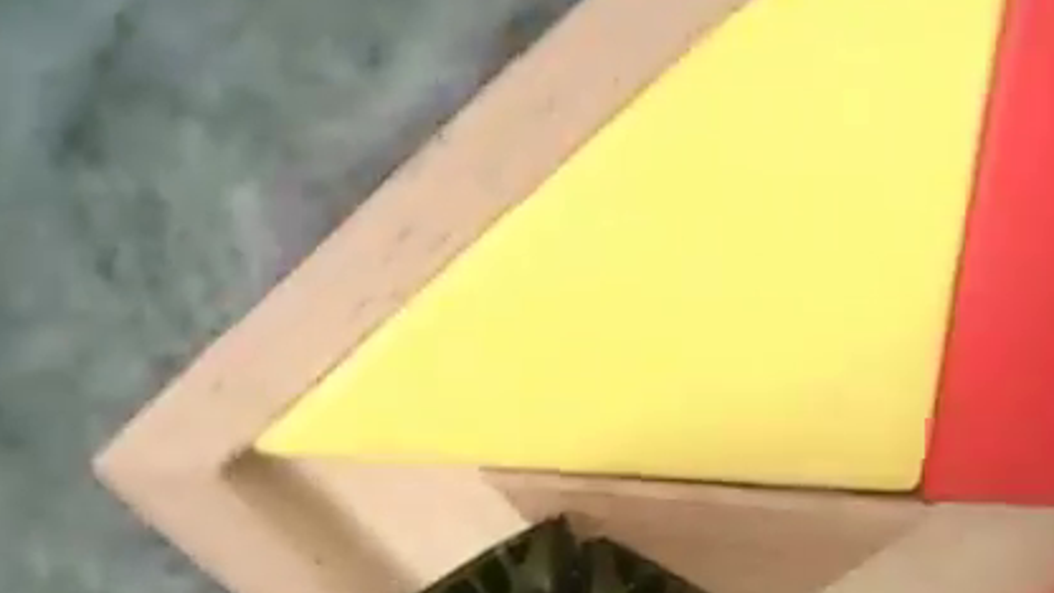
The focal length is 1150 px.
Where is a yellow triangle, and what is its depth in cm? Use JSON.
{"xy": [718, 300], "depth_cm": 11.8}
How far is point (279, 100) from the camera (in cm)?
11.8
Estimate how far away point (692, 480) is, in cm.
12.8
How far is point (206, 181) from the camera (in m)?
0.121
